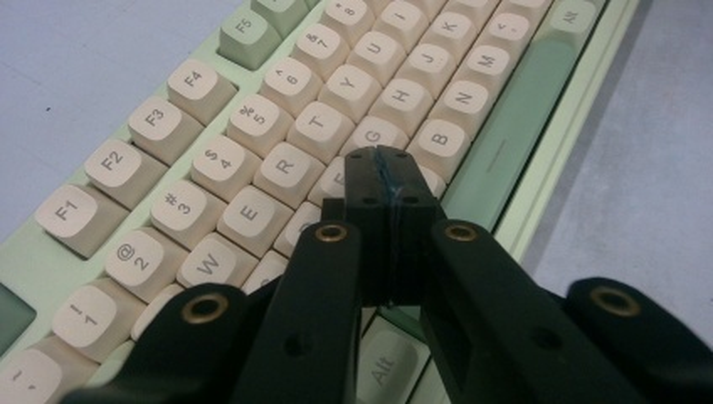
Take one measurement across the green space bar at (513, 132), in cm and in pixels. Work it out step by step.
Actual span ≈ 1.6 cm
Edge pixels: (489, 120), (533, 142)
Span in the image = √((533 - 489)² + (142 - 120)²) = 49 px
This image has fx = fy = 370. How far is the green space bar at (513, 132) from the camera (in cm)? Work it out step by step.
Depth = focal length × actual span / span in the image = 370 × 1.6 / 49 = 12.1 cm
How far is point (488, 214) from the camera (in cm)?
10.8
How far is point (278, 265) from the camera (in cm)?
10.4
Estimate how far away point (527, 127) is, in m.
0.12
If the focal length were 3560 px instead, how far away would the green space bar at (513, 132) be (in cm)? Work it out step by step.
Depth = focal length × actual span / span in the image = 3560 × 1.6 / 49 = 116.2 cm
